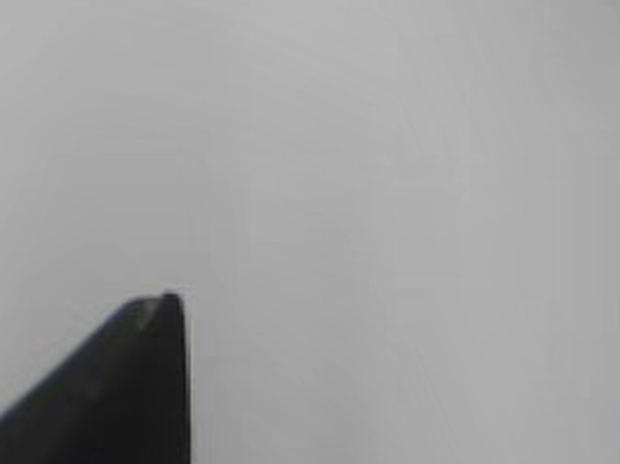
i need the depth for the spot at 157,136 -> About 39.0 cm.
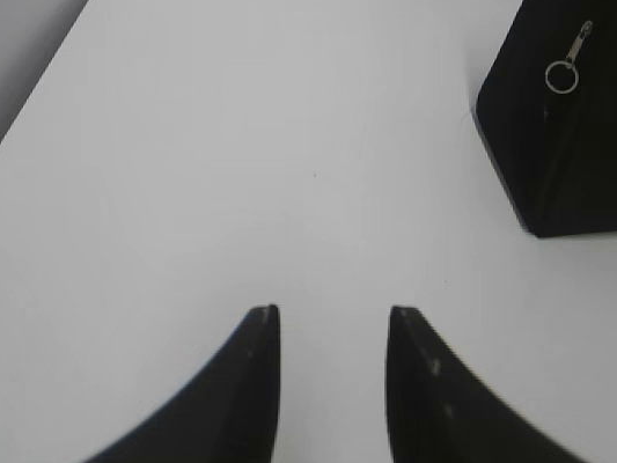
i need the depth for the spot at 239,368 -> About 9.2 cm.
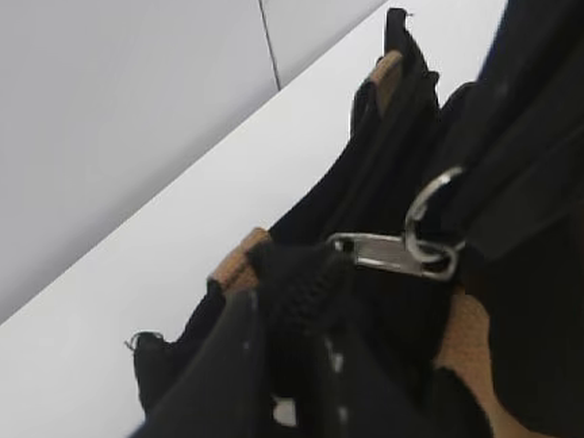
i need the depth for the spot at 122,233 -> About 48.4 cm.
